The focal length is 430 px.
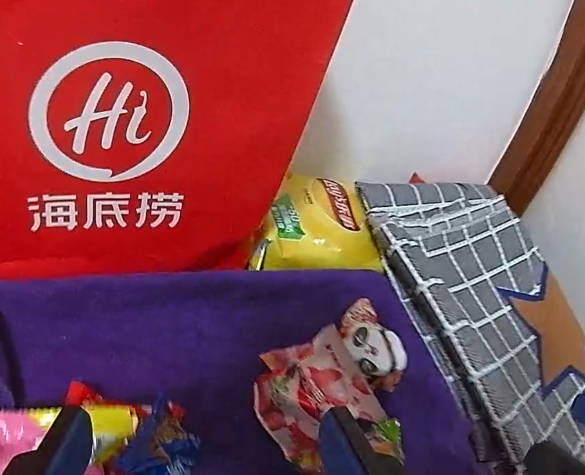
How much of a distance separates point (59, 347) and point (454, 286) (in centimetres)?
36.1

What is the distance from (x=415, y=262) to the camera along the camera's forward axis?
353 millimetres

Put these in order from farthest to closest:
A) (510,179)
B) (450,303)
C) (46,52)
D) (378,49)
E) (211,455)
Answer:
(510,179), (378,49), (450,303), (211,455), (46,52)

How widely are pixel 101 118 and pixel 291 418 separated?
0.205m

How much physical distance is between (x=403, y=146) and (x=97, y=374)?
16.22 inches

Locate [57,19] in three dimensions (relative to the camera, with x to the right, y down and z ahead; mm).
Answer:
(-96, -103, 151)

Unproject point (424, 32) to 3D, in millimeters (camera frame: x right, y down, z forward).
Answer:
(146, -215, 395)

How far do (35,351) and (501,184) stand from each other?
0.647 meters

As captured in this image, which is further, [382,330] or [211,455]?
[382,330]

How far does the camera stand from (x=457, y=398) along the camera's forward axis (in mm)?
324

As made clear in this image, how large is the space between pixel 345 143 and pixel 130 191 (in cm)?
27.4

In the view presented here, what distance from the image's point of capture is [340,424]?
10.3 cm

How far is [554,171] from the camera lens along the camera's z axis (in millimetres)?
560

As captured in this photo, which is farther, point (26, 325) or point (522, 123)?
point (522, 123)

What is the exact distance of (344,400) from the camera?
0.245m

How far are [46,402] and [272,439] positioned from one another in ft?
0.485

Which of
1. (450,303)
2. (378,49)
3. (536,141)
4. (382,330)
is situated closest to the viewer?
(382,330)

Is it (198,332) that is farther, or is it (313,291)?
(313,291)

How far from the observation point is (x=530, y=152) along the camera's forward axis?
0.561 meters

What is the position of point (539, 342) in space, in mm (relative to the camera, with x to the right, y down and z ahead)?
(282, 101, 409)

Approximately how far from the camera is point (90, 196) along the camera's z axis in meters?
0.226

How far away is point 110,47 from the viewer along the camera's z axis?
17.2 cm

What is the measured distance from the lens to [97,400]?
0.711 ft
